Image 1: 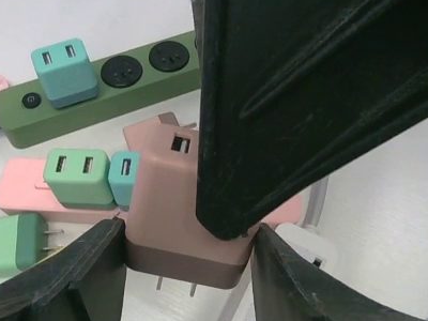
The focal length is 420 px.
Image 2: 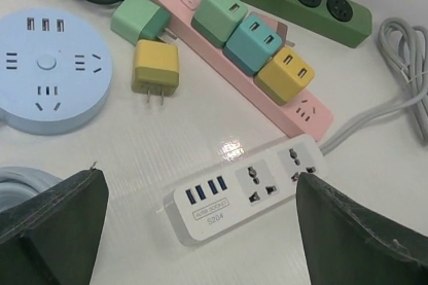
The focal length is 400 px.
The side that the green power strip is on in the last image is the right.
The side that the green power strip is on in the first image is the left.
